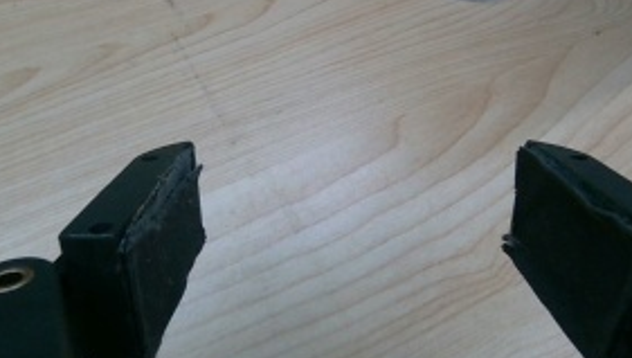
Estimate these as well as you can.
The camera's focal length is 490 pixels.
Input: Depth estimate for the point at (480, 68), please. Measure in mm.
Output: The point at (480, 68) lies at roughly 236 mm from the camera.
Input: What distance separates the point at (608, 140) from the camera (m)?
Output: The point at (608, 140) lies at roughly 0.217 m from the camera.
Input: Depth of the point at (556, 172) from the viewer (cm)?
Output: From where the picture was taken, the point at (556, 172) is about 9.0 cm away.
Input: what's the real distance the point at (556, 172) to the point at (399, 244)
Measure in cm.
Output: The straight-line distance between the point at (556, 172) and the point at (399, 244) is 9.9 cm.
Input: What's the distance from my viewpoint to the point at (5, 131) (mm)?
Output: The camera is separated from the point at (5, 131) by 201 mm.
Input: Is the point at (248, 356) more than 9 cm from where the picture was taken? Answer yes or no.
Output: yes
